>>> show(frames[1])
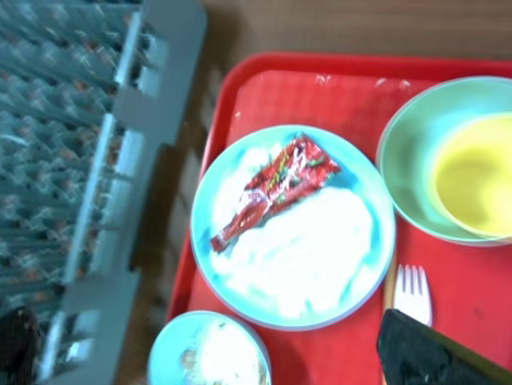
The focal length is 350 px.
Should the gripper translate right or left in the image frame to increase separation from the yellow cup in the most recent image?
left

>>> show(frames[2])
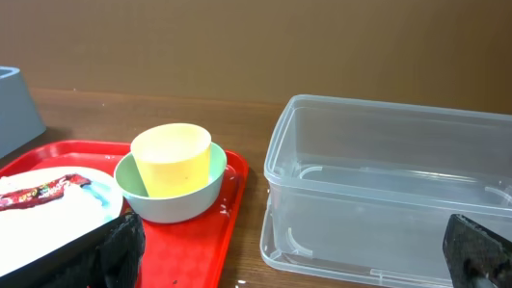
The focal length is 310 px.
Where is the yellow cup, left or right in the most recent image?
left

